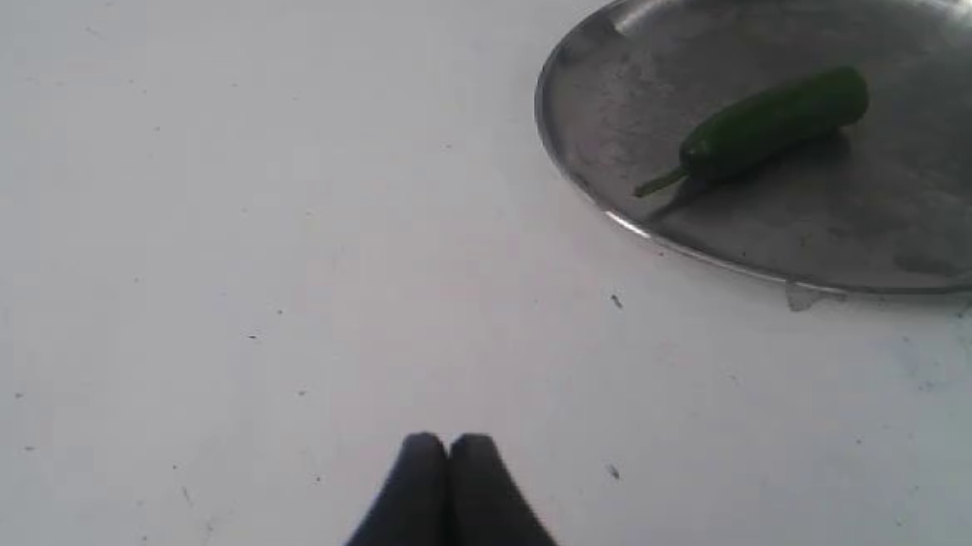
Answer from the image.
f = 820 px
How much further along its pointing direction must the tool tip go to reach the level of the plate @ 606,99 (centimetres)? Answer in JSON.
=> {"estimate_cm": 30.9}
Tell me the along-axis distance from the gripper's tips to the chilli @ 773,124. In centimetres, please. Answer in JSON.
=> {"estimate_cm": 24.5}
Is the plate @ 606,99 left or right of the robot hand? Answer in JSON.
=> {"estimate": "right"}
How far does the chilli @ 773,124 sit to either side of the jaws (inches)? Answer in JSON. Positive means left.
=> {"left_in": -5.5}
